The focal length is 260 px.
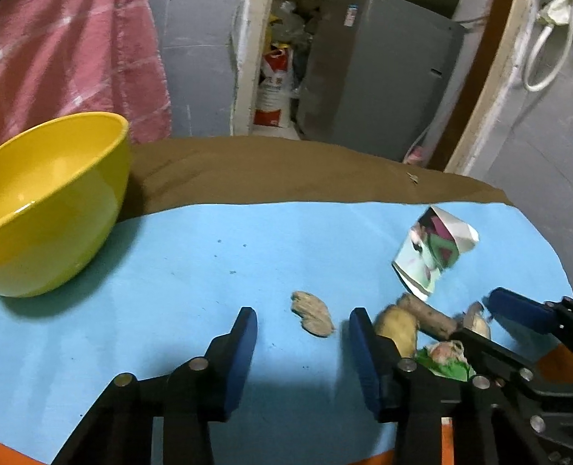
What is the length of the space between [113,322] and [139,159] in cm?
14.6

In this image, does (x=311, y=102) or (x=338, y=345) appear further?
(x=311, y=102)

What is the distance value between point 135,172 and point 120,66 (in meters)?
0.254

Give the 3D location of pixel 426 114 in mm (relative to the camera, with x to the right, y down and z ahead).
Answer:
(614, -540, 953)

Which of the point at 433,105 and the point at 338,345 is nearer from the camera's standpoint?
the point at 338,345

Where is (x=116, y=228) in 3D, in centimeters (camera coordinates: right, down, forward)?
(-10.8, -0.4, 13.9)

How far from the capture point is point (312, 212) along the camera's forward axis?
0.165 m

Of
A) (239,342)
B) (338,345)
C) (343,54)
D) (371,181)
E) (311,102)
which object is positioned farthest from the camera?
(311,102)

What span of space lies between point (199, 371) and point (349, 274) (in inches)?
3.82

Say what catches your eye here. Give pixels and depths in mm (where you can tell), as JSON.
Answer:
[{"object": "crumpled paper wrapper", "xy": [433, 254], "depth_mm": 158}, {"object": "blue cloth", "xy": [180, 285], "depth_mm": 121}, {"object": "yellow bowl", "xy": [40, 199]}, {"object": "small brown scrap", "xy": [312, 319], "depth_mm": 119}]

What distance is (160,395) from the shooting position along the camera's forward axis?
0.062 m

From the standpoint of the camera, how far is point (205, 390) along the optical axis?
0.213 ft

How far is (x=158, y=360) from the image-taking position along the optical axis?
94mm

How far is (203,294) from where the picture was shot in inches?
4.73

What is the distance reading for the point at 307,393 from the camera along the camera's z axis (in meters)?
0.095

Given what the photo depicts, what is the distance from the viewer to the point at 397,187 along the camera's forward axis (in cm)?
19.4

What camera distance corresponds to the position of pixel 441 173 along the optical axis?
0.760 ft
